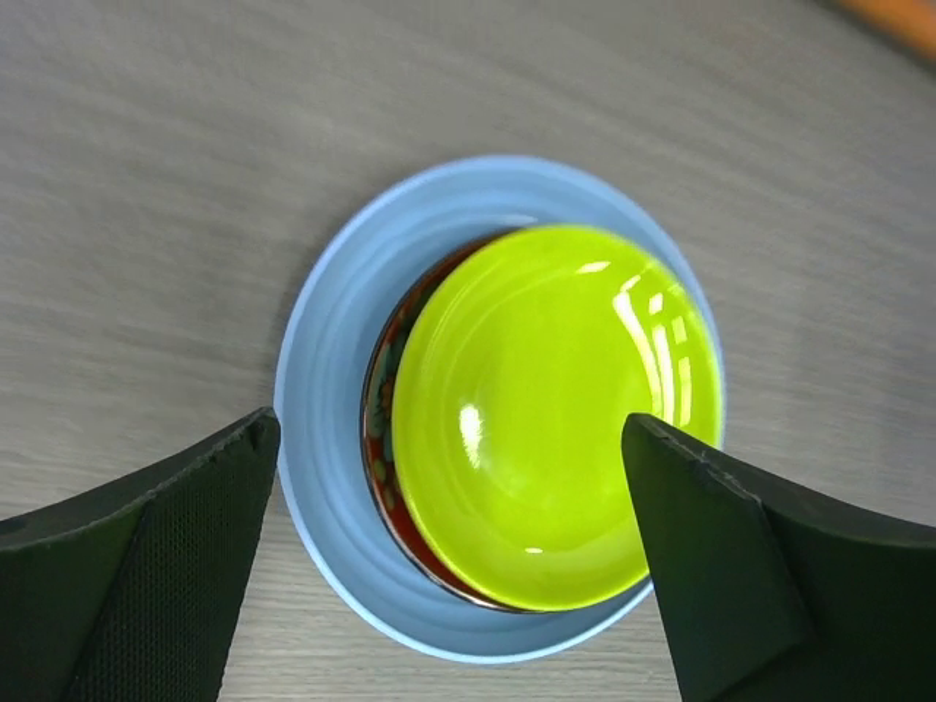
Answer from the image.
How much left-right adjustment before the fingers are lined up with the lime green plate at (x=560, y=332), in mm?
Estimate: 41 mm to the right.

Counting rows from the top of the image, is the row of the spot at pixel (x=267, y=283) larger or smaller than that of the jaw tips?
The row number is smaller for the spot at pixel (x=267, y=283).

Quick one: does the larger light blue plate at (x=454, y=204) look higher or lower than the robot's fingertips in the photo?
The larger light blue plate at (x=454, y=204) is higher in the photo.

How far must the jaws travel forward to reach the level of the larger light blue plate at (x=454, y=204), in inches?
Estimated 4.4 in.

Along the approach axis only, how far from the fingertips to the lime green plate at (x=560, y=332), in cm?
Approximately 7.2 cm.

